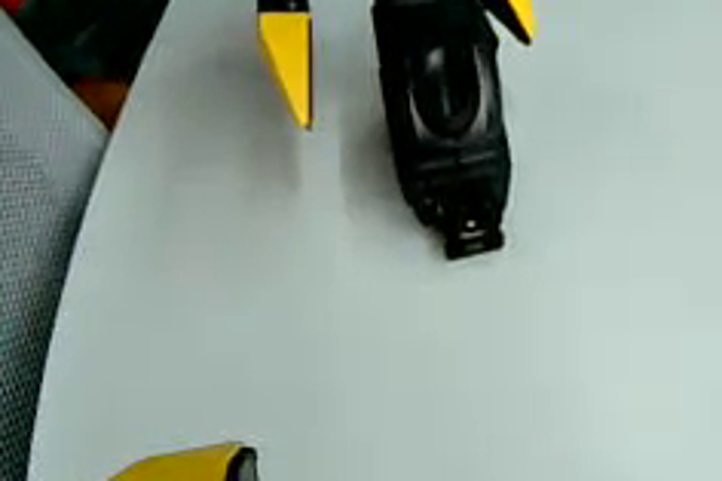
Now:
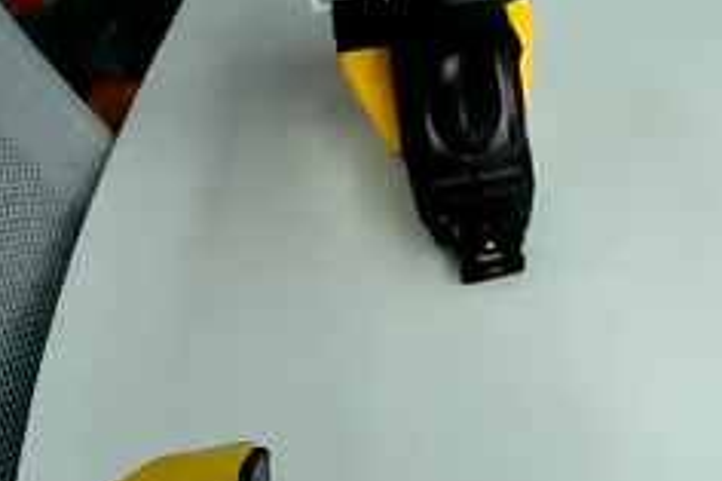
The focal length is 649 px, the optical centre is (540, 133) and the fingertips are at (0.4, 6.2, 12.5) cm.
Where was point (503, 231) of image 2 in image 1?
[483, 210]
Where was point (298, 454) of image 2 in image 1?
[291, 448]
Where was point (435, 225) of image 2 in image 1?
[420, 205]
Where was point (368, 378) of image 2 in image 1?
[358, 357]
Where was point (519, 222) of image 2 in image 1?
[498, 202]
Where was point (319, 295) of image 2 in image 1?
[309, 280]
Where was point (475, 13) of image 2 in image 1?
[455, 10]
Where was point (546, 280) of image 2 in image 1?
[525, 264]
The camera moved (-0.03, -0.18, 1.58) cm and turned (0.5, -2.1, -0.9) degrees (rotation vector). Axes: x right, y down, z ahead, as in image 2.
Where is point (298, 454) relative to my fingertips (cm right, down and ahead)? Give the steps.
Match in image 1: (291, 448)
Lens distortion: too large to triangulate
Estimated depth ≈ 17.6 cm
Right of the camera ≈ -7.6 cm
Down from the camera ≈ 10.1 cm
Offset = (right, down, depth) - fingertips = (-7.6, 10.1, 17.6) - (0.4, 6.2, 12.5) = (-8.0, 3.9, 5.1) cm
Between the fingers? no
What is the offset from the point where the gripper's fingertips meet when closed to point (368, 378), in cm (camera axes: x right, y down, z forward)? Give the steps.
Match in image 1: (358, 357)
Lens distortion: too large to triangulate
Estimated depth ≈ 20.0 cm
Right of the camera ≈ -5.7 cm
Down from the camera ≈ 8.1 cm
Offset = (right, down, depth) - fingertips = (-5.7, 8.1, 20.0) - (0.4, 6.2, 12.5) = (-6.1, 1.9, 7.5) cm
Between the fingers? no
